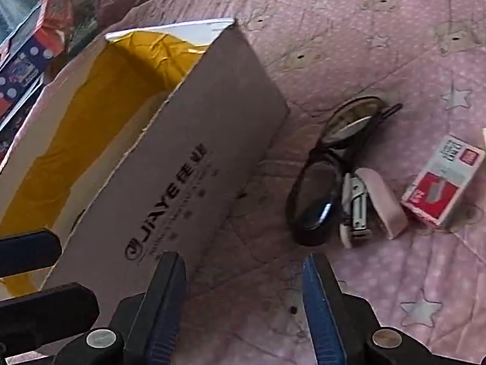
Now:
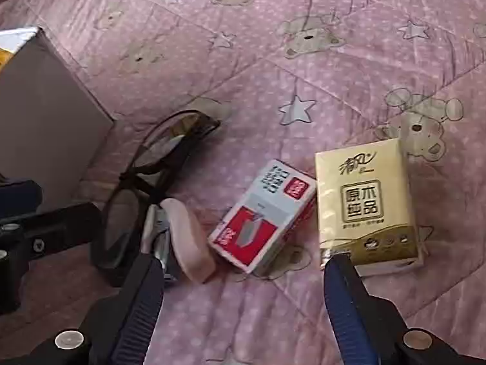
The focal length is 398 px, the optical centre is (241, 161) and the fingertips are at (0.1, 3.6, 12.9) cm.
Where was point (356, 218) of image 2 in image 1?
out of view
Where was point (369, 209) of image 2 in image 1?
out of view
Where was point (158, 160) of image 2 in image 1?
[347, 137]
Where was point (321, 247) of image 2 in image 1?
out of view
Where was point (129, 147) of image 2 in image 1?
[309, 130]
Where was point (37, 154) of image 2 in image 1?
[231, 132]
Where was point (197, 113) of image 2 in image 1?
[376, 99]
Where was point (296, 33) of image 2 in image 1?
[444, 35]
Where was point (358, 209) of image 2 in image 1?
out of view
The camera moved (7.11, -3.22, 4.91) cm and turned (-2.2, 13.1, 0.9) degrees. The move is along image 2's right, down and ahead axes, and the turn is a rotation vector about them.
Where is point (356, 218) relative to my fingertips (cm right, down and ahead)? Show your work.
Same point in image 1: out of view, so can't triangulate
Estimated depth ≈ 20.4 cm
Right of the camera ≈ 6.1 cm
Down from the camera ≈ 3.0 cm
From the fingertips = (right, down, depth) - fingertips = (6.1, 3.0, 20.4) - (0.1, 3.6, 12.9) = (6.0, -0.6, 7.5) cm
Between the fingers? no
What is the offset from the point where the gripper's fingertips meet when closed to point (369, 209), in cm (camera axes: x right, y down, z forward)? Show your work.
Same point in image 1: out of view, so can't triangulate
Estimated depth ≈ 20.3 cm
Right of the camera ≈ 6.8 cm
Down from the camera ≈ 2.6 cm
From the fingertips = (right, down, depth) - fingertips = (6.8, 2.6, 20.3) - (0.1, 3.6, 12.9) = (6.7, -1.0, 7.4) cm
Between the fingers? no
